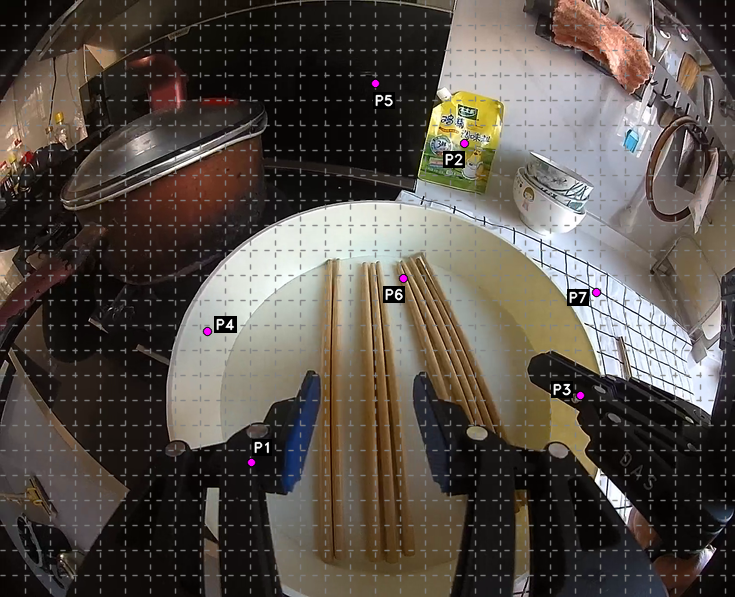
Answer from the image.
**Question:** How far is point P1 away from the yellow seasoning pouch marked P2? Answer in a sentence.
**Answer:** It comes to 49.2 cm.

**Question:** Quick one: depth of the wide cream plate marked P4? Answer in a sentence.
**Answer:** The wide cream plate marked P4 sits about 16.1 cm away.

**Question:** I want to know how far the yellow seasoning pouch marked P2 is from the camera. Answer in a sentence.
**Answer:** That's 38.8 cm.

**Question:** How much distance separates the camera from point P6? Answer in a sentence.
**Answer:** I'd say 25.0 cm.

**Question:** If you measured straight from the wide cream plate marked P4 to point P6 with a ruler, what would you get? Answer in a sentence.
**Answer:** The distance is about 16.8 cm.

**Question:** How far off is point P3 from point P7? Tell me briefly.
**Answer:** About 33.3 cm, straight-line.

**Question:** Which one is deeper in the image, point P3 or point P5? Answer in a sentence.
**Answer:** Point P5 is the more distant one.

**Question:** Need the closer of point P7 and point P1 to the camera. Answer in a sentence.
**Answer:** Point P1 is in front.

